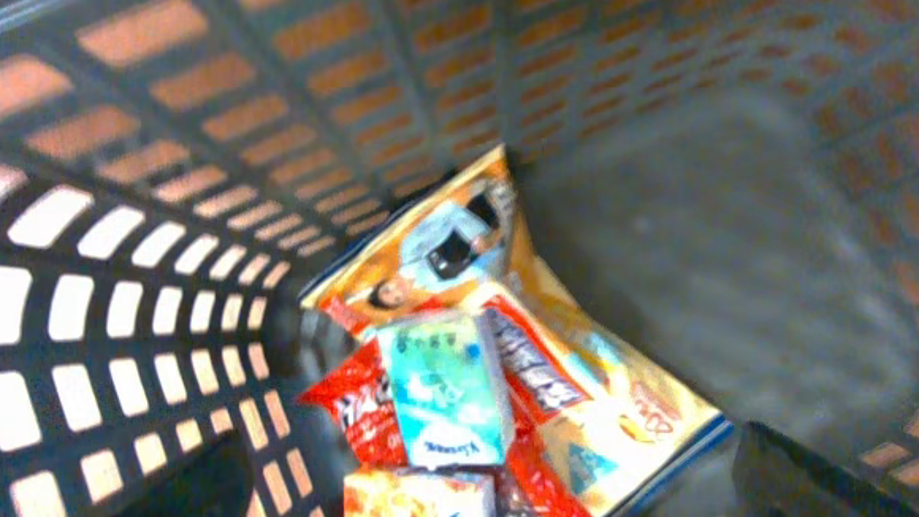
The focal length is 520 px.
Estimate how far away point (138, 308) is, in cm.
21.4
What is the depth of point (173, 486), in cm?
7.2
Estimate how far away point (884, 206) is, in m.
0.295
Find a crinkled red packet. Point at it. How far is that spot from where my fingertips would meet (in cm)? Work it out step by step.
Where the fingertips would meet: pixel (491, 454), depth ≈ 9.5 cm
Crinkled red packet: pixel (349, 392), depth ≈ 29.3 cm
Forward = object depth - fingertip depth = 29.3 - 9.5 = 19.8 cm
Right of the fingertips ≈ -8.3 cm
Down from the fingertips ≈ 3.5 cm
Straight-line distance = √(forward² + right² + down²) = √(19.8² + (-8.3)² + 3.5²) = 21.8 cm
